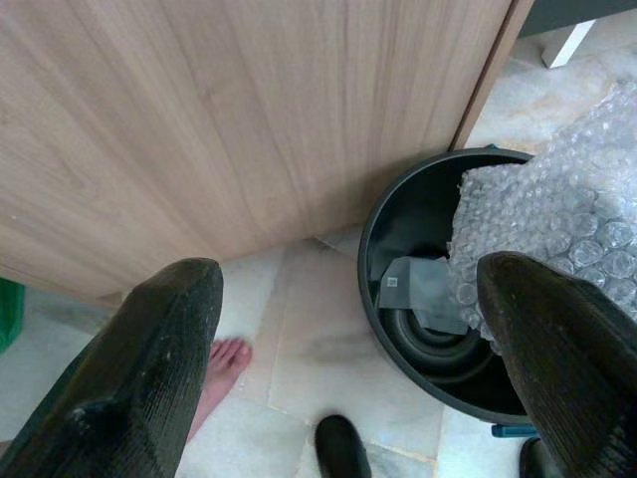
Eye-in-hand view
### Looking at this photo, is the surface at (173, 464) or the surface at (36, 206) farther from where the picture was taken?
The surface at (36, 206).

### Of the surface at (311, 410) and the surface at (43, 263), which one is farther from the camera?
The surface at (311, 410).

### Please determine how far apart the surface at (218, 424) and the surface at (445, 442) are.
0.336m.

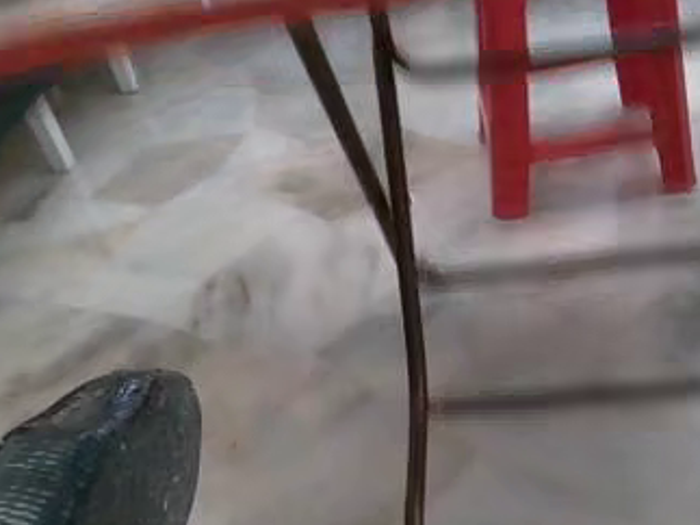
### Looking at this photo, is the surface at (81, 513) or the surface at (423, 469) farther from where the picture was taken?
The surface at (423, 469).

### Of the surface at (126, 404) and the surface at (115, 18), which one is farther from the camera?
The surface at (115, 18).

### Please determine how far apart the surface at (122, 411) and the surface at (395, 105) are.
0.885m.

